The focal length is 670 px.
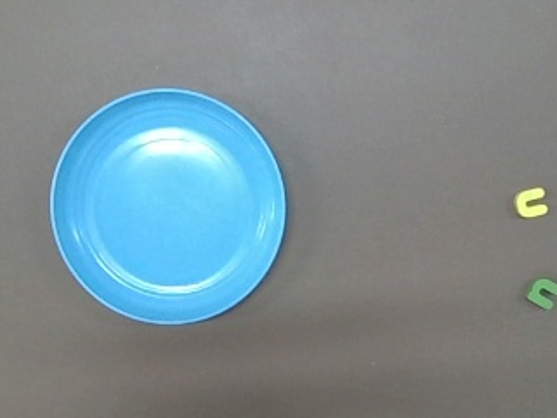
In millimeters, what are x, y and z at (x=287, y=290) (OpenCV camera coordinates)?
(7, 72, 588)

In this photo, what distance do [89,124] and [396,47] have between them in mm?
264

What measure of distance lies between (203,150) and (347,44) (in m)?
0.150

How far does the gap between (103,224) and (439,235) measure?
0.954 ft

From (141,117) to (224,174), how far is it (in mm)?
85

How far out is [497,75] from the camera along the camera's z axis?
57.5 centimetres

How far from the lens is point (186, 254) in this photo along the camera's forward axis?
0.579 meters

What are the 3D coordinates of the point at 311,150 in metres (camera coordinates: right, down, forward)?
(0.028, -0.050, 0.579)

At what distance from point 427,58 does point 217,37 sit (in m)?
0.178

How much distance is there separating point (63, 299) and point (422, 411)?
33.4 centimetres

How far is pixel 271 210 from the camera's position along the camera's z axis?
1.857 feet

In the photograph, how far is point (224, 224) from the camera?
1.894 ft

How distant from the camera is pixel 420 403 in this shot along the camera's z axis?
0.595m

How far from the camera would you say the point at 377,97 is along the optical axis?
1.889ft

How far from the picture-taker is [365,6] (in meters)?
0.570

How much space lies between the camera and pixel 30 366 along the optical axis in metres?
0.593

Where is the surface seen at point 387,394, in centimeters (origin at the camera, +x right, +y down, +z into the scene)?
(9.6, 16.5, 59.5)

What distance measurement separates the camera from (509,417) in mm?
596
